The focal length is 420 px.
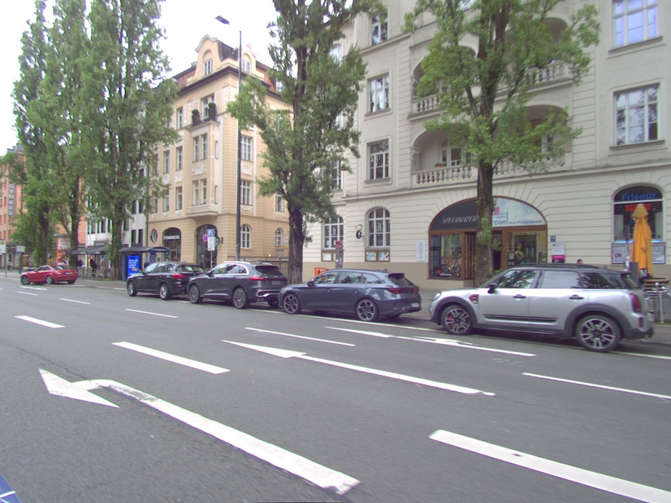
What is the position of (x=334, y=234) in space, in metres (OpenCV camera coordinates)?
(-0.10, -1.16, 29.03)

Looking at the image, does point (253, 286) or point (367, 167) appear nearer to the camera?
point (253, 286)

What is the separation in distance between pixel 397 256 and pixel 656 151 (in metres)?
12.0

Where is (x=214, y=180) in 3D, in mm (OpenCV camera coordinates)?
(-10817, -6136, 36410)

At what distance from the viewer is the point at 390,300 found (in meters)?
11.2

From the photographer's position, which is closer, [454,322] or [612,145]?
[454,322]

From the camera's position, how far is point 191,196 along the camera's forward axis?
37.8 metres

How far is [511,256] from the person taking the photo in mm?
21336

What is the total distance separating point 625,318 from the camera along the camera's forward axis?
7.78 meters

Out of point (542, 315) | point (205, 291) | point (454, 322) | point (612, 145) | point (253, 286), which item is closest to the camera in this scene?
point (542, 315)

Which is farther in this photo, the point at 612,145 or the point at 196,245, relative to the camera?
the point at 196,245

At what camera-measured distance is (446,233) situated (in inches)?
888

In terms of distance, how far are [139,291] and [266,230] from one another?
885 inches

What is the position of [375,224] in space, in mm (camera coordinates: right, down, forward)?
(2370, -1601, 25417)

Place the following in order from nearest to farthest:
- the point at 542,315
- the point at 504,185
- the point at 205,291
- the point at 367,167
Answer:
the point at 542,315 → the point at 205,291 → the point at 504,185 → the point at 367,167

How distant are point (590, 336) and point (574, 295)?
769mm

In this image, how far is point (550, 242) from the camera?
64.3 feet

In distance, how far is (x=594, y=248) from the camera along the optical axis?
18.6 metres

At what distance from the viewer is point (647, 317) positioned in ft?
25.3

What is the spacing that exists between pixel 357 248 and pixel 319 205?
7.15m

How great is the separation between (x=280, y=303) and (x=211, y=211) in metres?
25.3

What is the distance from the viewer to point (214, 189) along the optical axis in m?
36.5

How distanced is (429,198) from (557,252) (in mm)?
6646
